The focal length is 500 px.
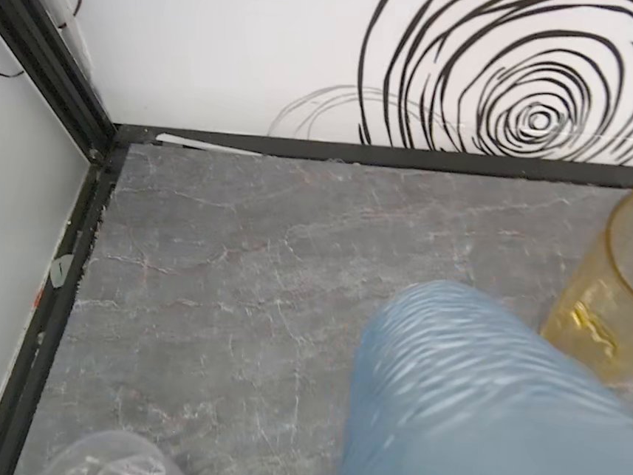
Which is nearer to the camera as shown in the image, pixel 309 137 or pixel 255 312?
pixel 255 312

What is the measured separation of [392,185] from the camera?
45.7 cm

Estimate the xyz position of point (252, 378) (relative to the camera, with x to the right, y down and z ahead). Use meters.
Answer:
(-0.049, 0.104, 0.377)

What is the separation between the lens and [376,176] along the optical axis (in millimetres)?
464

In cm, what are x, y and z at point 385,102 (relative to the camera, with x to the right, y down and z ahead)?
(6.5, -11.4, 47.5)

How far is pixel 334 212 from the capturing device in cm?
44.7

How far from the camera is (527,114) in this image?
46.0cm

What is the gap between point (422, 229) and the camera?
17.01 inches

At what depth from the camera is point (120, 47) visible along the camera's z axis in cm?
48.4

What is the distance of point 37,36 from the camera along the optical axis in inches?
17.05

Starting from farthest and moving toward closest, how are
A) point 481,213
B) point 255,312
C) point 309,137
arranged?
point 309,137 → point 481,213 → point 255,312

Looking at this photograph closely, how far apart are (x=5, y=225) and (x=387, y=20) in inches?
14.16

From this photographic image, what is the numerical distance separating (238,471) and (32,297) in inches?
10.55

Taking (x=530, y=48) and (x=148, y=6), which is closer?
(x=530, y=48)

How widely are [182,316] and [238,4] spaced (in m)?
0.24

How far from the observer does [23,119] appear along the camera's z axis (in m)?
0.46

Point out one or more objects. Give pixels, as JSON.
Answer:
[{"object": "blue glass", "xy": [510, 450]}]

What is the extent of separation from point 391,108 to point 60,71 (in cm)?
29.4
